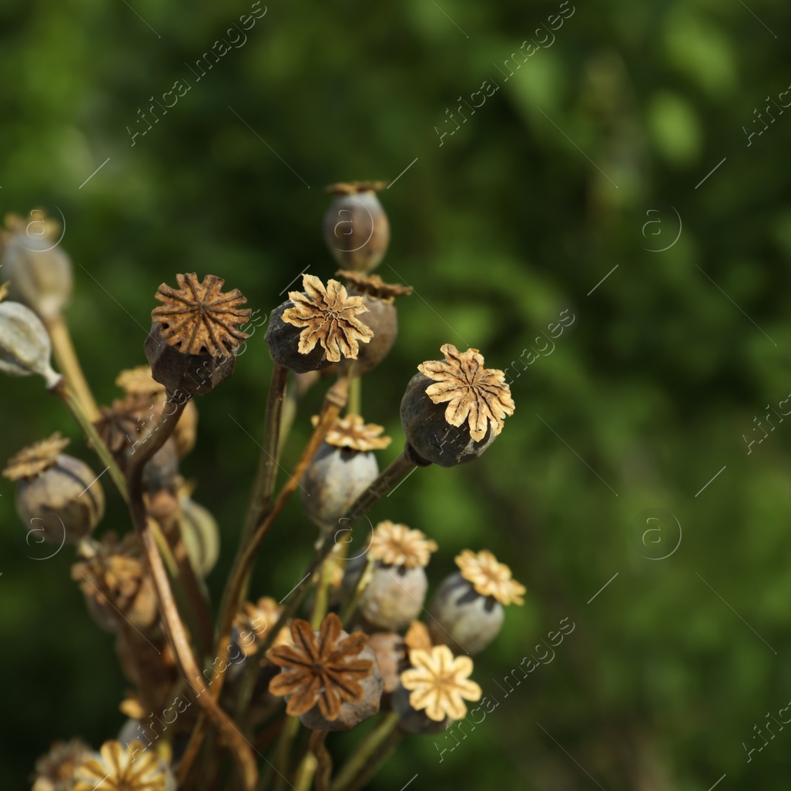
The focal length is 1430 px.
The actual distance between the thin brown stalk located at x=270, y=517 and the dried poppy seed pod located at x=195, y=335 is close to 68 mm.
Comparing the dried poppy seed pod located at x=195, y=335 with the brown poppy pod located at x=61, y=501, the object at greater depth is the brown poppy pod.
From the lens, the thin brown stalk located at x=270, y=517 is about 444 mm away.
The distance from the camera to the dry poppy stem located at x=246, y=532 comes out to 451 mm.
